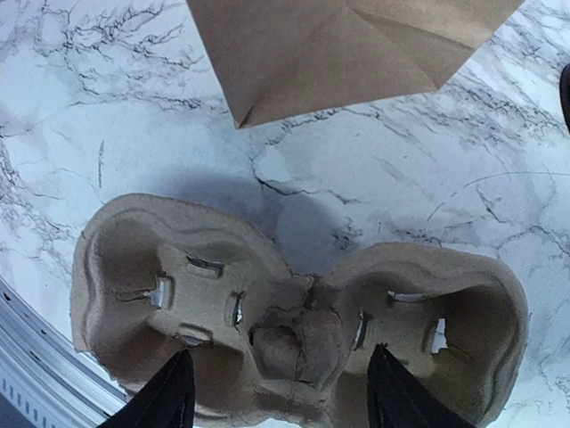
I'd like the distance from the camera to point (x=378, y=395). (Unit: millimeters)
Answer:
roughly 82 mm
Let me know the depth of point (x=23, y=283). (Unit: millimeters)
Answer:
roughly 170 mm
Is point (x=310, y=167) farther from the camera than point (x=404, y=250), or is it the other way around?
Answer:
point (x=310, y=167)
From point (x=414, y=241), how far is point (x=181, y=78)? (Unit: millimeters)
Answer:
roughly 160 mm
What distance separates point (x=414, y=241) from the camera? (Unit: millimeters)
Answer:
roughly 151 mm
